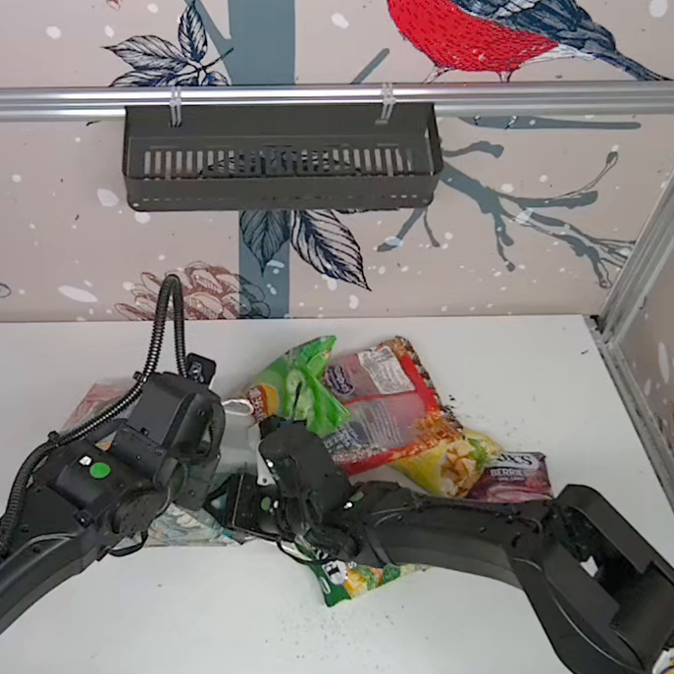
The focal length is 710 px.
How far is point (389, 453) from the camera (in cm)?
100.6
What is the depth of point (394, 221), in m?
1.130
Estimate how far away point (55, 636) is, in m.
0.900
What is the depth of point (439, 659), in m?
0.870
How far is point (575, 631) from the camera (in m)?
0.503
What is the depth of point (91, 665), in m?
0.875
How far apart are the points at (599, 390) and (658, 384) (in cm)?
8.9
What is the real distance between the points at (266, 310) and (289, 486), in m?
0.561
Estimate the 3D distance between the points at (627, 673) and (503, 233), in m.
0.811
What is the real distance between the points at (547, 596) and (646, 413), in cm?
81.3
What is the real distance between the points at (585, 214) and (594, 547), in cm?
72.0
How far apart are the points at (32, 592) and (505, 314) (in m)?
1.026
